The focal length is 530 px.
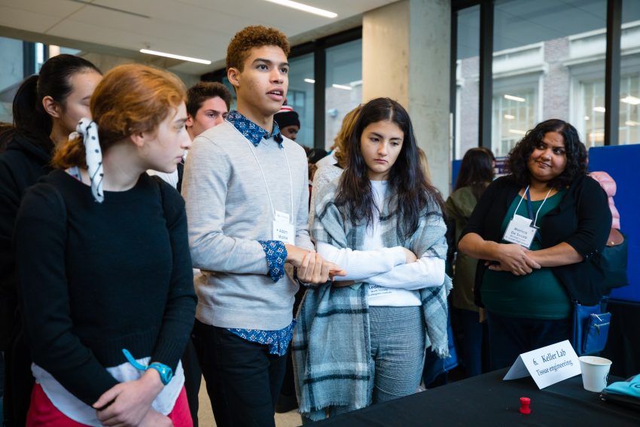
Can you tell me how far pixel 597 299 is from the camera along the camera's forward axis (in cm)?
205

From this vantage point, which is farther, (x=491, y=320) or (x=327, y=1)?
(x=327, y=1)

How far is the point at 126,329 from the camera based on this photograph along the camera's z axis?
102 cm

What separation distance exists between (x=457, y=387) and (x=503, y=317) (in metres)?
0.95

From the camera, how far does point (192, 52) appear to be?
7578 mm

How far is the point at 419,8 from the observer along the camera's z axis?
538 cm

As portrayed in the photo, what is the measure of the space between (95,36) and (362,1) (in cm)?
362

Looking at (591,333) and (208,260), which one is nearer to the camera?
(208,260)

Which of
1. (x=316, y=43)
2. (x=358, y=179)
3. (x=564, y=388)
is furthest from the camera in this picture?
(x=316, y=43)

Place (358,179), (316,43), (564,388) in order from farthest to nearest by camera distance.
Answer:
(316,43)
(358,179)
(564,388)

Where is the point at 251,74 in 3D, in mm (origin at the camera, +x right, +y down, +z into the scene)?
(-187, -377, 1440)

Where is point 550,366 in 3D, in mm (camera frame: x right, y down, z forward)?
(566, 376, 1305)

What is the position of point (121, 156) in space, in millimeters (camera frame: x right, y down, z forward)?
(-381, -110, 1018)

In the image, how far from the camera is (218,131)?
140cm

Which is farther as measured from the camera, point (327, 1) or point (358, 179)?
point (327, 1)

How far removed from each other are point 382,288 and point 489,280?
765 mm

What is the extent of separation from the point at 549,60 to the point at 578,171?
617 cm

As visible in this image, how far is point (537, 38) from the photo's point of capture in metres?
5.82

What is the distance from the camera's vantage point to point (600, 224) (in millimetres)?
2025

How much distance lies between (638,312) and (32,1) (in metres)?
6.07

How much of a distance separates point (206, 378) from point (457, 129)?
5740mm

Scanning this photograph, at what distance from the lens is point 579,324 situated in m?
1.98

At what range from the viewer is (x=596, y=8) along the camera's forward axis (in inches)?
198
